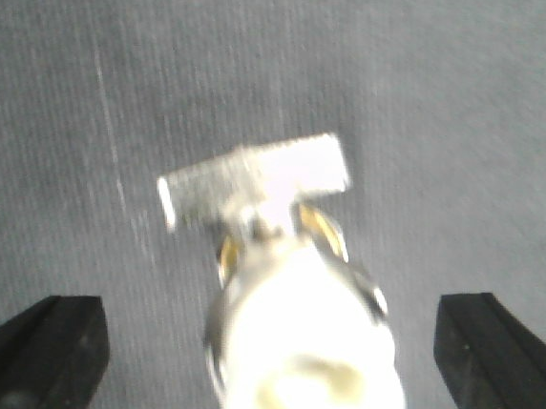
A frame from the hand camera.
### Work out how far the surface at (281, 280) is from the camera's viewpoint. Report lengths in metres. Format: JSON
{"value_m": 0.100}

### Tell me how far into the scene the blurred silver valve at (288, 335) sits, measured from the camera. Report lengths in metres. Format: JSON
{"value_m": 0.094}

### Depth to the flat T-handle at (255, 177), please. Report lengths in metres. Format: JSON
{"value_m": 0.128}

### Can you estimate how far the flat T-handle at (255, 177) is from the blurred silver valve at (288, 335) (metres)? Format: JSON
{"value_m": 0.048}

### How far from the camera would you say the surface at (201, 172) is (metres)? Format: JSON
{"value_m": 0.124}

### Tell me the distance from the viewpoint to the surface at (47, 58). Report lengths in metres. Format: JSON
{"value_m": 0.133}

